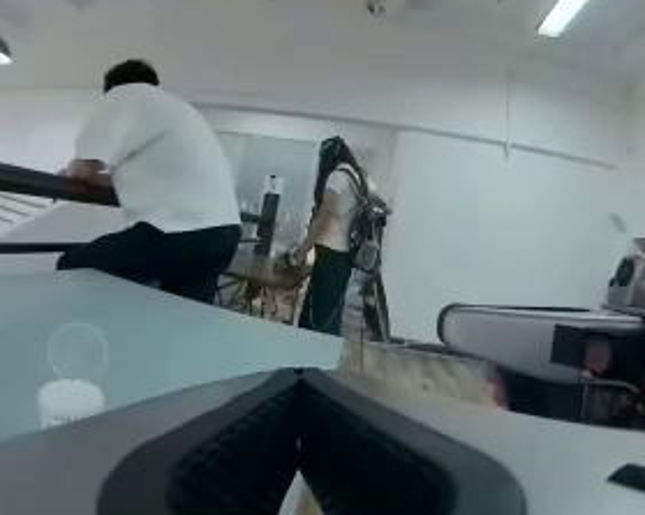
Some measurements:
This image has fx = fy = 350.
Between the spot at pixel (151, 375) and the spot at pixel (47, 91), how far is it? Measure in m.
4.956
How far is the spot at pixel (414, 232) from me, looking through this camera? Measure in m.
3.468
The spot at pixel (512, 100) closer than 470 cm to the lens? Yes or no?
yes
